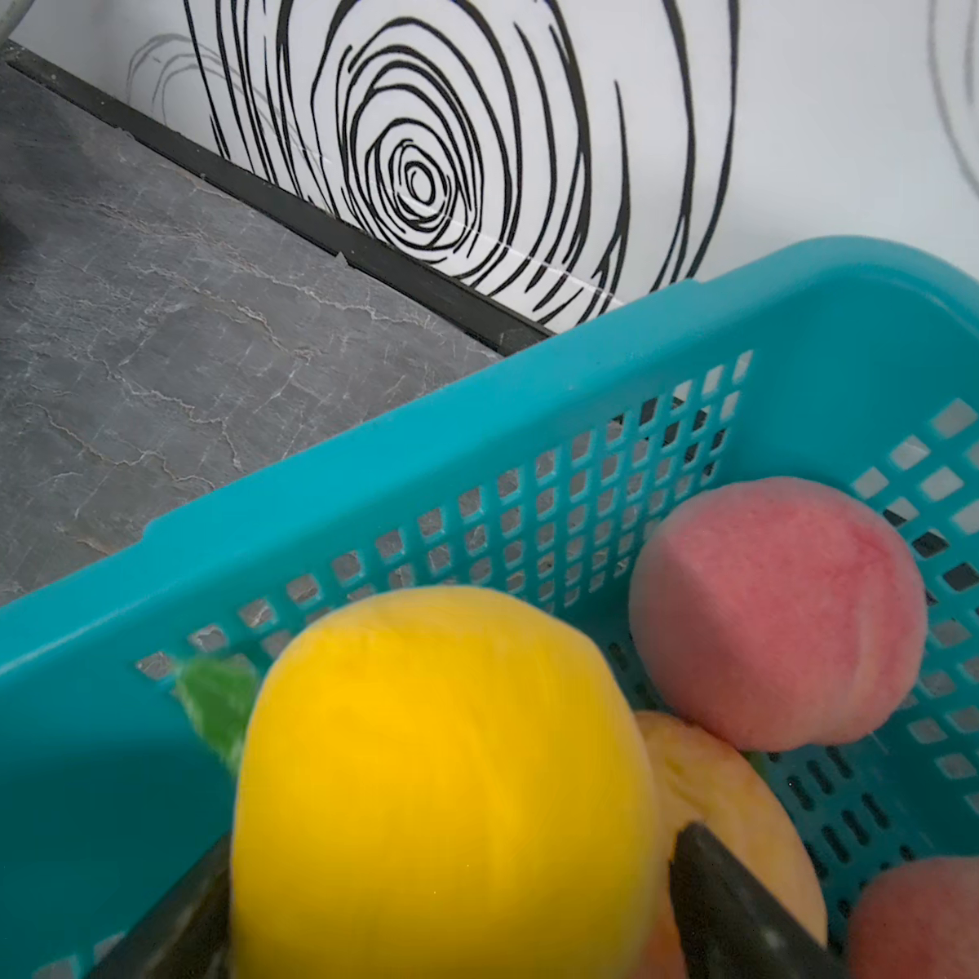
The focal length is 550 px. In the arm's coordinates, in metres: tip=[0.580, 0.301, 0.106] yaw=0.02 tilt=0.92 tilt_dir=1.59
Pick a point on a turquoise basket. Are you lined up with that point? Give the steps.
Turquoise basket: pixel (17, 797)
Where the gripper would land if it went straight down: (468, 798)
Gap right in the image ≈ -0.083 m
Gap up in the image ≈ 0.000 m
Image right, in the arm's axes = (cos(yaw), sin(yaw)) = (cos(0.02), sin(0.02)) = (1.000, 0.020)
Image up, in the arm's axes = (-sin(yaw), cos(yaw)) = (-0.020, 1.000)
Move = gap right × image right + gap up × image up = -0.083 × (1.000, 0.020) + 0.000 × (-0.020, 1.000) = (-0.083, -0.002) m
New position = tip + move = (0.580, 0.301) + (-0.083, -0.002) = (0.497, 0.299) m
Length of the move = √((-0.083)² + (-0.002)²) = 0.083 m
Lined up (within 0.02 m)? 0.083 ≥ 0.02, so no
